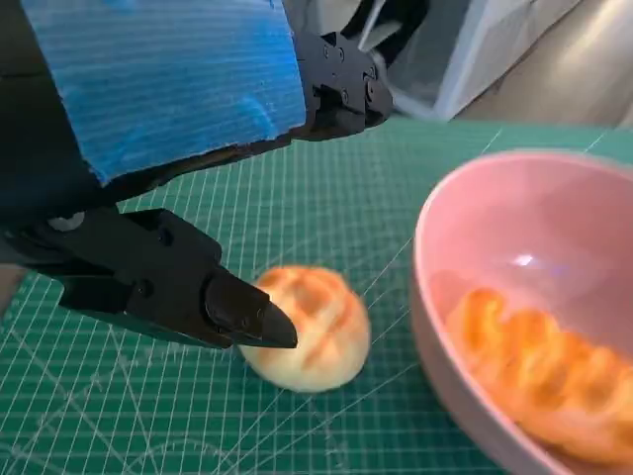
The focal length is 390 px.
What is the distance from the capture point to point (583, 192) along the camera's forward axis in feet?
0.786

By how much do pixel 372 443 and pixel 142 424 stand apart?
0.127 m

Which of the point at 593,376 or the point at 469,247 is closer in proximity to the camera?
the point at 593,376

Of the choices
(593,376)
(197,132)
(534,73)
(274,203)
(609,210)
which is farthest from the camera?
(534,73)

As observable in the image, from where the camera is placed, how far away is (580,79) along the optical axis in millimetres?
1685

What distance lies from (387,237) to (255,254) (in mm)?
105

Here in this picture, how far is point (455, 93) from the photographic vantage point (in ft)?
4.133

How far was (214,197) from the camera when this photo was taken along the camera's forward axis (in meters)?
0.323

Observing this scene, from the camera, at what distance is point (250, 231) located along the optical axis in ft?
0.993

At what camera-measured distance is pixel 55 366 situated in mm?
225

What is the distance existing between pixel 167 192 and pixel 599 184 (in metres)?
0.309

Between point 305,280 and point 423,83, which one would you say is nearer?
point 305,280

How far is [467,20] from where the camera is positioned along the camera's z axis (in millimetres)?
1074

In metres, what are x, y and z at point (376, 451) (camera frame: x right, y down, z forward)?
(0.034, 0.116, 0.211)

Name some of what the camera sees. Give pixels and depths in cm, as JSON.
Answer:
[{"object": "bun", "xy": [309, 330], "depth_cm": 19.9}]

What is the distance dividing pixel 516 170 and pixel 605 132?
28.9 centimetres

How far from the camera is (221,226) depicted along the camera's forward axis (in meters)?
0.304

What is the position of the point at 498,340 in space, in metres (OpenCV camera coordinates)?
(0.090, 0.050, 0.189)
